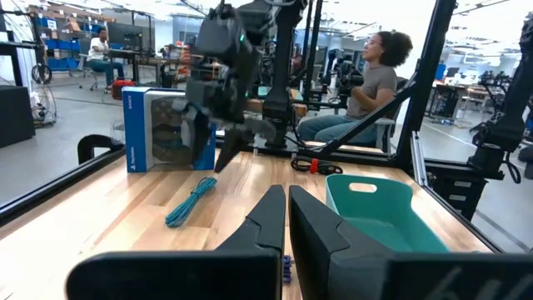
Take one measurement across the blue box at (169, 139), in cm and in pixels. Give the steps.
True span ~ 16.7 cm
Opposite edges: (168, 89), (171, 168)
Span in pixels = sqrt((171 - 168)**2 + (168 - 89)**2) = 79 px
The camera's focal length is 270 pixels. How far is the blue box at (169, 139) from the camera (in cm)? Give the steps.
Distance from the camera = focal length * true span / span in pixels = 270 * 16.7 / 79 = 57.1 cm
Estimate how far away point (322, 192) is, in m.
0.554
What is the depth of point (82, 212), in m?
0.404
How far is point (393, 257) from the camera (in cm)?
3.6
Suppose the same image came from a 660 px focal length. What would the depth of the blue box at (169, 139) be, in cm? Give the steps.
Distance from the camera = focal length * true span / span in pixels = 660 * 16.7 / 79 = 139.5 cm
